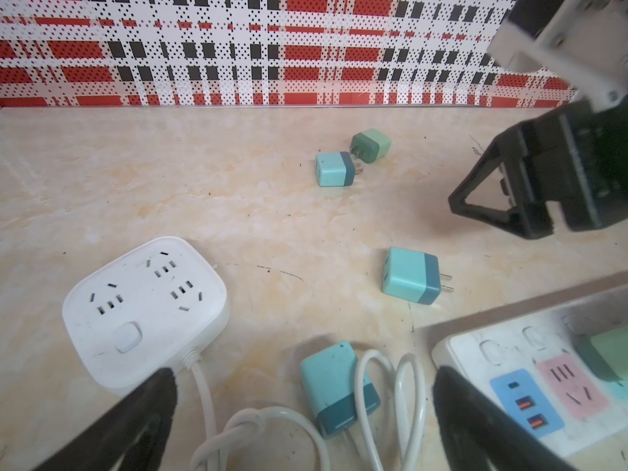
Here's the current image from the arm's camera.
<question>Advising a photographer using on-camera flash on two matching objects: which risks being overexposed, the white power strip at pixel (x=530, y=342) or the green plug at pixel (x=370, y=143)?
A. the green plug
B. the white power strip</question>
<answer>B. the white power strip</answer>
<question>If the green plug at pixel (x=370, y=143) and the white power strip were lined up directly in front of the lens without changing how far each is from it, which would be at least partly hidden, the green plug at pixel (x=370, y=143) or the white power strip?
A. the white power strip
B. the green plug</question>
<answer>B. the green plug</answer>
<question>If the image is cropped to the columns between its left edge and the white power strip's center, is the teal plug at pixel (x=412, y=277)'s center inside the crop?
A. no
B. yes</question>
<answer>B. yes</answer>
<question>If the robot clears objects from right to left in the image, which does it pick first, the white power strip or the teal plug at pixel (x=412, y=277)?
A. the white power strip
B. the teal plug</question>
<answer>A. the white power strip</answer>
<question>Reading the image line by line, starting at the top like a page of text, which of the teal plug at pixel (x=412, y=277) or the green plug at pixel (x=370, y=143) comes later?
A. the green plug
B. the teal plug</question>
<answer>B. the teal plug</answer>
